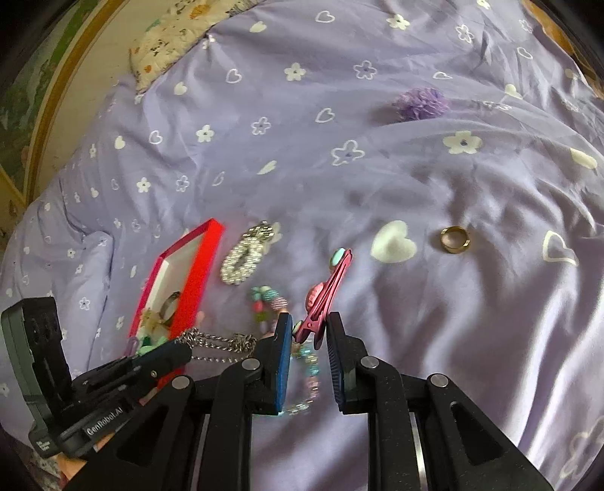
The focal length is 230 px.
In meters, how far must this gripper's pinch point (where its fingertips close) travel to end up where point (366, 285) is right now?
0.063

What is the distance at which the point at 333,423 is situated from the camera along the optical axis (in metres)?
0.114

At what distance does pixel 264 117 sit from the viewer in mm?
418

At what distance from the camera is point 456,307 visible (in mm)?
119

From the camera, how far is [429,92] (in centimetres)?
21.4

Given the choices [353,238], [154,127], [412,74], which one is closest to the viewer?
[353,238]

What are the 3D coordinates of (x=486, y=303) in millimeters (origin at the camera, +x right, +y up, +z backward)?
(108, -26, -108)

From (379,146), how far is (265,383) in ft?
0.888

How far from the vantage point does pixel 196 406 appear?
0.060m

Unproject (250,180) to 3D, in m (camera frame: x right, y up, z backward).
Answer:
(-0.094, 0.132, -0.366)

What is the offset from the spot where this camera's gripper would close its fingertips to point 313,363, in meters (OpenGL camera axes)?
(0.004, -0.038, -0.024)

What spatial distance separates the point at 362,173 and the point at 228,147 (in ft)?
1.170

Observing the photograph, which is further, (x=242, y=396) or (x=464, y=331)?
(x=464, y=331)

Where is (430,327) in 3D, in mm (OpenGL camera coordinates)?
(75, -41, -123)

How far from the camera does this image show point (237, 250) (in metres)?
0.280

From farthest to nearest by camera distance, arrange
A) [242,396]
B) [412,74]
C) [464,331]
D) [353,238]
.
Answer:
[412,74]
[353,238]
[464,331]
[242,396]

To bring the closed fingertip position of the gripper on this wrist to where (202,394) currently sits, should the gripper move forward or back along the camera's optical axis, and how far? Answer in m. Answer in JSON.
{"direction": "back", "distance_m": 0.065}

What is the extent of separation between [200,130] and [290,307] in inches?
18.94

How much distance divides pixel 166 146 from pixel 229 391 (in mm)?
592

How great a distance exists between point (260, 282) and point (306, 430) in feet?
0.497

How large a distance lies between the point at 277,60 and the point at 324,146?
26.8cm

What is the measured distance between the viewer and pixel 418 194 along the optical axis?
0.181 m

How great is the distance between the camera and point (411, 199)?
0.600 ft

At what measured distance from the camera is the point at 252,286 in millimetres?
239

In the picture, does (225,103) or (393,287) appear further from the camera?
(225,103)

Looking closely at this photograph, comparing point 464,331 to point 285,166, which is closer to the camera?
point 464,331

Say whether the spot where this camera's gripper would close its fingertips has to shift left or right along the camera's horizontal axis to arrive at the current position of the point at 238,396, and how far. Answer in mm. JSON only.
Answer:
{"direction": "left", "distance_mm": 22}
